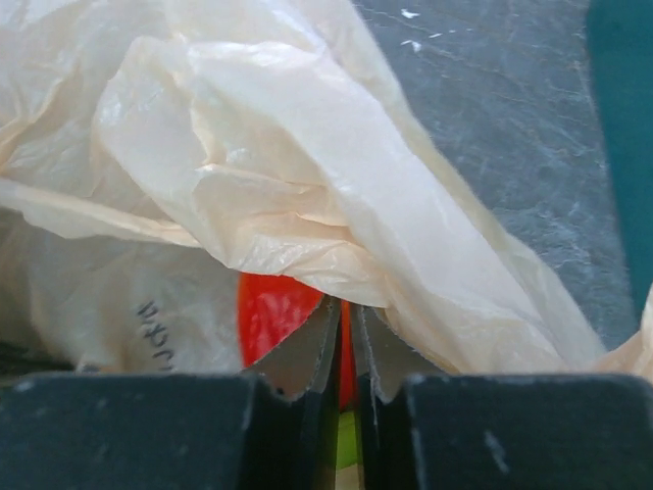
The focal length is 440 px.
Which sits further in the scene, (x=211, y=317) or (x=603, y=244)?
(x=603, y=244)

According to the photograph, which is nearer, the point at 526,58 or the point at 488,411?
the point at 488,411

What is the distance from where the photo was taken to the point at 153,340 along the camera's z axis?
211 mm

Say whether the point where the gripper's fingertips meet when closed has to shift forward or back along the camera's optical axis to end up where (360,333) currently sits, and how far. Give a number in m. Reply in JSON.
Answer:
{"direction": "back", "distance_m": 0.047}

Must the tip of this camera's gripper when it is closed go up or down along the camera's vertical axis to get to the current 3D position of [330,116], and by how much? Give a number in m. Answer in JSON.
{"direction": "up", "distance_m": 0.060}

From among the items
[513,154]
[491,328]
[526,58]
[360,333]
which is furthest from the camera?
[526,58]

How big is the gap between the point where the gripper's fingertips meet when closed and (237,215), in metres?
0.05

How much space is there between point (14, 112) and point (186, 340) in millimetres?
138

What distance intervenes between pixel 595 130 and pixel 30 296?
33.8 centimetres

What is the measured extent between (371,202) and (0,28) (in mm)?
216

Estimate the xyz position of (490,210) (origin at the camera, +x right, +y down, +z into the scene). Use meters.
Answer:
(0.096, -0.020, 0.252)

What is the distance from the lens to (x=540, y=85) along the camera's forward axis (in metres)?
0.28

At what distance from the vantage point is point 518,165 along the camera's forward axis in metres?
0.26

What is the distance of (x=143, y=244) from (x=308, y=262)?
0.382 ft

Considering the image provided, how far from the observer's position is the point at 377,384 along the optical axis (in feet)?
0.23

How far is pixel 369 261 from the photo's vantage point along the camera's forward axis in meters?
0.14

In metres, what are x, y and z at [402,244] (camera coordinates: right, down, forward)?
(0.024, 0.000, 0.135)

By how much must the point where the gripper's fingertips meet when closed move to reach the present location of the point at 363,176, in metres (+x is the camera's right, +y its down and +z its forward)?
(0.005, -0.040, -0.009)

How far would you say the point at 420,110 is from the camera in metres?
0.27

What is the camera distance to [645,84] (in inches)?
11.72

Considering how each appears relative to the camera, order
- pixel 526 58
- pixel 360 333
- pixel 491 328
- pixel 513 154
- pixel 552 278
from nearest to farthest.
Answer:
pixel 360 333, pixel 491 328, pixel 552 278, pixel 513 154, pixel 526 58

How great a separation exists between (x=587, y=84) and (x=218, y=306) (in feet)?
0.91

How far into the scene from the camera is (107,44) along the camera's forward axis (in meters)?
0.21

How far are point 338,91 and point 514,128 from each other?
168 millimetres

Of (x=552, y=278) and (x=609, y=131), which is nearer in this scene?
(x=552, y=278)

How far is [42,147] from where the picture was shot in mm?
219

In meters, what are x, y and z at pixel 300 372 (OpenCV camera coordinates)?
(-0.005, 0.023, 0.079)
